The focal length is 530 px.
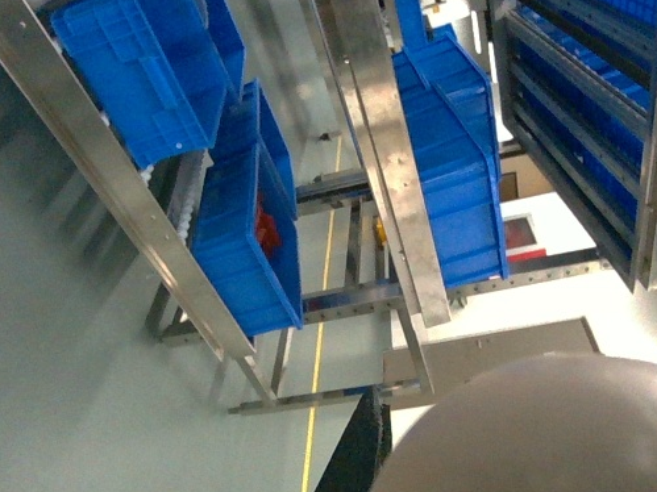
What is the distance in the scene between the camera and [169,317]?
1.775 m

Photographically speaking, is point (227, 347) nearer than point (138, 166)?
No

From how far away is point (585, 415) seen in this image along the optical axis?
0.070 metres

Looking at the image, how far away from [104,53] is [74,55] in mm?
55

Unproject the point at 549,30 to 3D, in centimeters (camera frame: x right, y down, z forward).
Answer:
(62.4, -60.8, 149.3)

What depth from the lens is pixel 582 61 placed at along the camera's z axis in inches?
51.42

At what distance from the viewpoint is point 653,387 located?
0.230 ft

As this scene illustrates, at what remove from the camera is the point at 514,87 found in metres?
1.837

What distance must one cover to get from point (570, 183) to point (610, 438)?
1607 millimetres

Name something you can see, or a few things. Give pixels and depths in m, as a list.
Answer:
- tray (465,225): 1.152 m

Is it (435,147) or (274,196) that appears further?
(274,196)

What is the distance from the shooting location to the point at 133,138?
1120 millimetres

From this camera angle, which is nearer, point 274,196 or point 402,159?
point 402,159

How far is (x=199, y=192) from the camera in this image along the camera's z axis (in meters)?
1.521

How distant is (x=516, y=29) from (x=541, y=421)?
1.798 m

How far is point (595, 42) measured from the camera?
120.7cm

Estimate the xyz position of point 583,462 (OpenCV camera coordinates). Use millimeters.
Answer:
(33, 28, 65)
